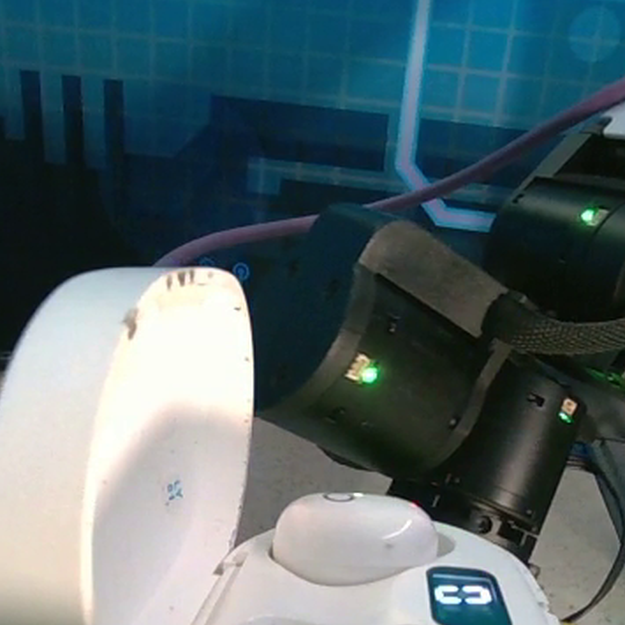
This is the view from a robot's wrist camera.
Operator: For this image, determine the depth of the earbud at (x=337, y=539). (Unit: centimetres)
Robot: 8.1 centimetres
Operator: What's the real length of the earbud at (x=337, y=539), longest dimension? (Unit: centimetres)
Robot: 2.0 centimetres
